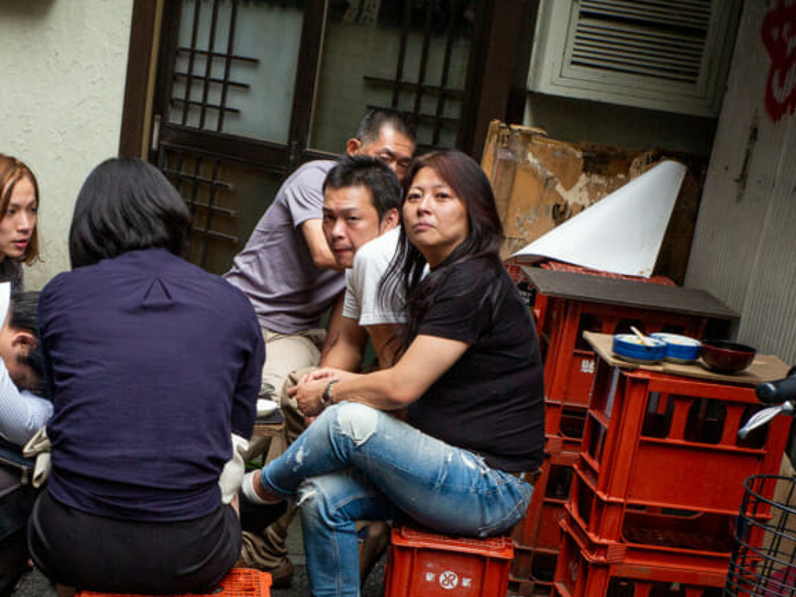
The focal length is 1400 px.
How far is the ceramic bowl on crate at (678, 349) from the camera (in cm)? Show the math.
Edges: (649, 335), (701, 344)
True size ≈ 16.5 cm
Size in pixels = √((701 - 649)² + (344 - 335)²) = 53 px
Distance = focal length · true size / size in pixels = 1400 · 16.5 / 53 = 435.8 cm
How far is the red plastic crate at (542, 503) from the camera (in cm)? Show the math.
Edges: (555, 454), (533, 549)
True size ≈ 38.1 cm
Size in pixels = √((555 - 533)² + (549 - 454)²) = 98 px
Distance = focal length · true size / size in pixels = 1400 · 38.1 / 98 = 544.3 cm
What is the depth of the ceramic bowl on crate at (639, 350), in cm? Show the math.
Edges: (612, 345), (666, 350)
True size ≈ 16.9 cm
Size in pixels = √((666 - 612)² + (350 - 345)²) = 54 px
Distance = focal length · true size / size in pixels = 1400 · 16.9 / 54 = 438.1 cm
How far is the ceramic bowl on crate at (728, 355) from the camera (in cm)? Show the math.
Edges: (699, 347), (755, 356)
True size ≈ 17.1 cm
Size in pixels = √((755 - 699)² + (356 - 347)²) = 57 px
Distance = focal length · true size / size in pixels = 1400 · 17.1 / 57 = 420.0 cm
